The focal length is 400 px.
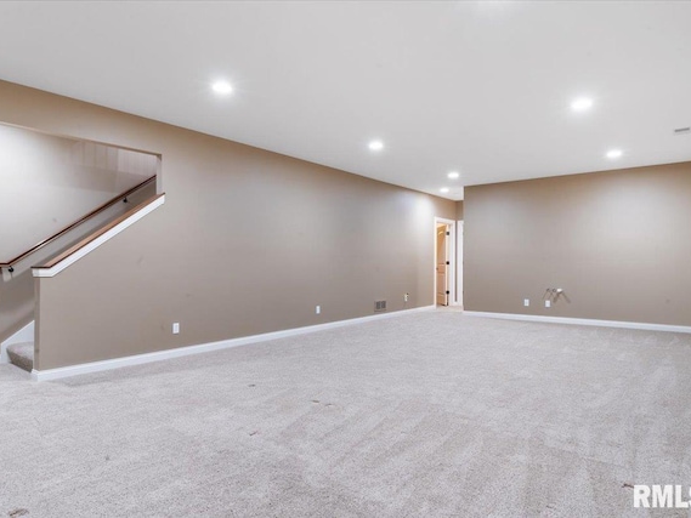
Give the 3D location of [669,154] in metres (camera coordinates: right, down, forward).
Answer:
(4.51, -1.45, 5.56)

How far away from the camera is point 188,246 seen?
14.9ft

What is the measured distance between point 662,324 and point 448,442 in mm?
5671

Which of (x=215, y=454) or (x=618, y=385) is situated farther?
(x=618, y=385)

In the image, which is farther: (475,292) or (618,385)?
(475,292)

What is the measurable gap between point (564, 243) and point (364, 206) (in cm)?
350

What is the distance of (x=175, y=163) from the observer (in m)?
4.48

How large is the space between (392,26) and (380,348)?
11.2 feet

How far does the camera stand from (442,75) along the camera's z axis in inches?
128

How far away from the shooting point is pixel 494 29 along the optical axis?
2600 mm

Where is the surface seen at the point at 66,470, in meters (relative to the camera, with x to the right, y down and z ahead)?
(-1.38, 1.05, 1.96)

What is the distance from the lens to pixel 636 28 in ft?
8.47

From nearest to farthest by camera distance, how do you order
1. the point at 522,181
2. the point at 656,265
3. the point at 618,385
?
the point at 618,385 → the point at 656,265 → the point at 522,181

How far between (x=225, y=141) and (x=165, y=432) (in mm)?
3610

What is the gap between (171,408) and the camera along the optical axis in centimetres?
279

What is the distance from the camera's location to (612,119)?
4.24m

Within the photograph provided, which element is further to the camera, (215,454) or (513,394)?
(513,394)

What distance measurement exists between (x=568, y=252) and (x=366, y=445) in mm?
6056

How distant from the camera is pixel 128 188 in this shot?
208 inches

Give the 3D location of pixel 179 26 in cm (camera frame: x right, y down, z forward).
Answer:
(-108, -152, 258)

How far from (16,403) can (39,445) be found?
98 centimetres

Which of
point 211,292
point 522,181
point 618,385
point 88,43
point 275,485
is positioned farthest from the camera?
point 522,181

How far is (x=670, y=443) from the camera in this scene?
2.26 meters
